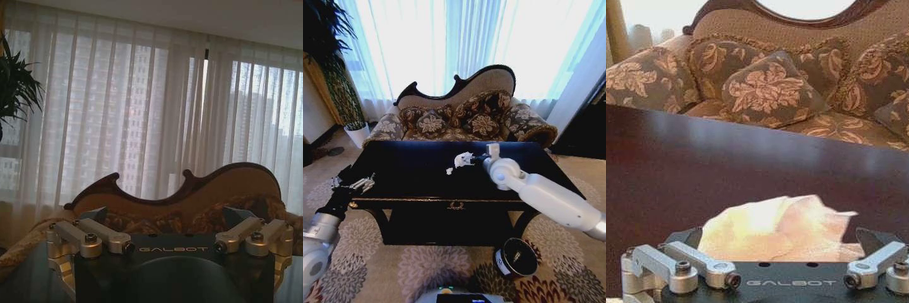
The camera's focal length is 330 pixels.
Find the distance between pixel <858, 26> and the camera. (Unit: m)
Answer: 1.4 m.
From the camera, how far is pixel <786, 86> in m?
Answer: 1.3 m.
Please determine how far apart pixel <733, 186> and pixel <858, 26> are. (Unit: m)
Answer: 1.3 m.
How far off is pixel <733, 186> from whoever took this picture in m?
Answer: 0.3 m.
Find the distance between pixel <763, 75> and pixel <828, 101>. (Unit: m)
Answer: 0.3 m.
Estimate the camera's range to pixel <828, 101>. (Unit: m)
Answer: 1.4 m.
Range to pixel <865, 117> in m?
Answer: 1.3 m.
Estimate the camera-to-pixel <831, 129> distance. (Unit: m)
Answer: 1.2 m.
